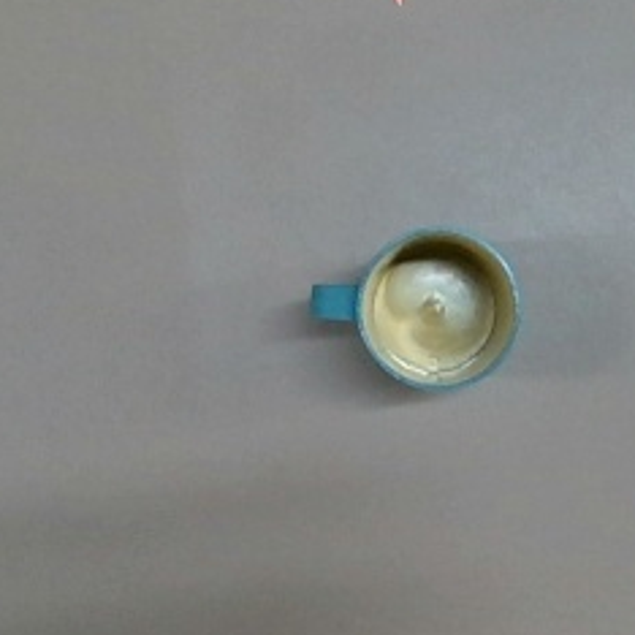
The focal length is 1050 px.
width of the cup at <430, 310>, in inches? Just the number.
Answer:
3.5
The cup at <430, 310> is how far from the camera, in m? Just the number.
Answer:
0.622
